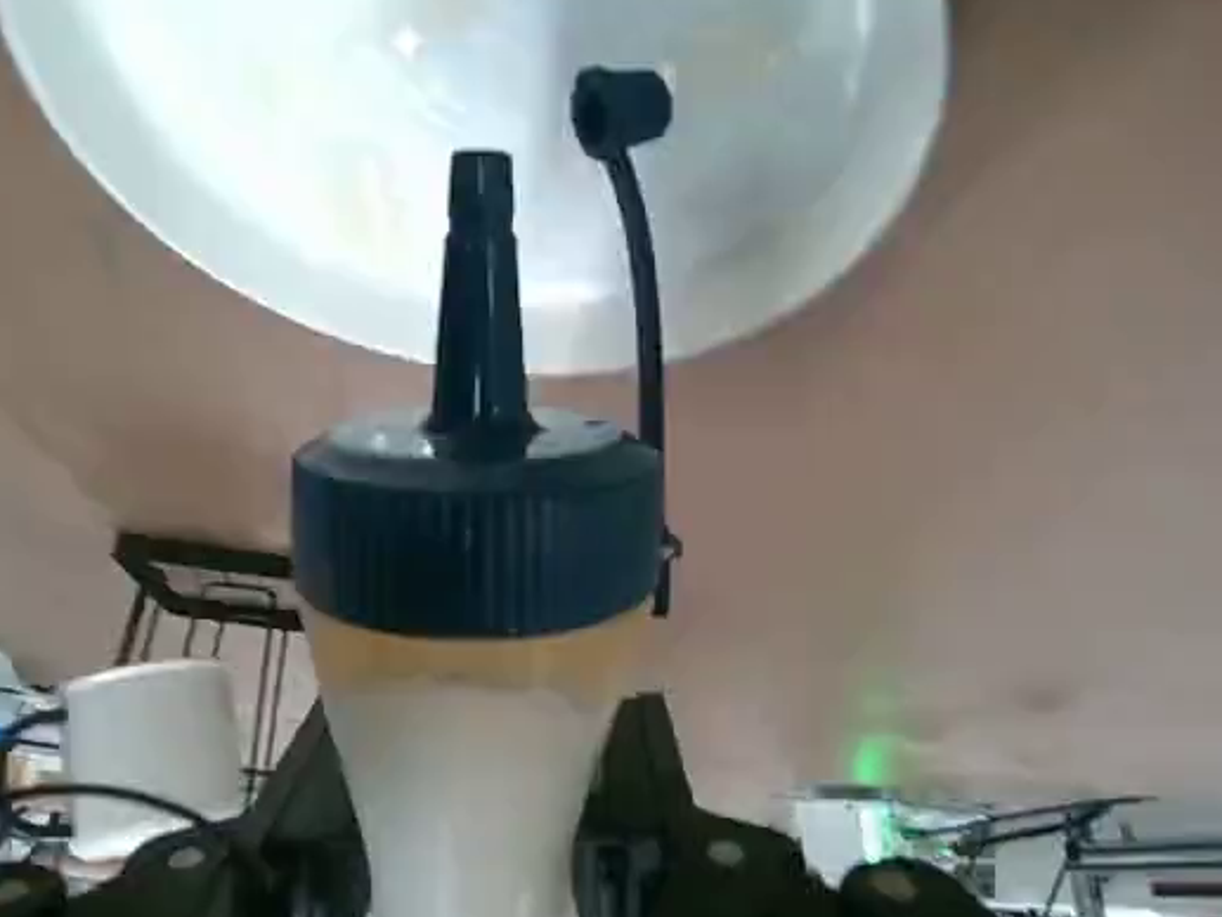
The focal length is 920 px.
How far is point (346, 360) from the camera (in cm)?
32.1
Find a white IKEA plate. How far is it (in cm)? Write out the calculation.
Location: (265, 50)
Edges: (53, 122), (937, 122)
Apparent span = 937 - 53 = 884 px
Physical span: about 18.5 cm
Depth = focal length * physical span / apparent span = 920 * 18.5 / 884 = 19.3 cm
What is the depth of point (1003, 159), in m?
0.207
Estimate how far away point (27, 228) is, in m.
0.273
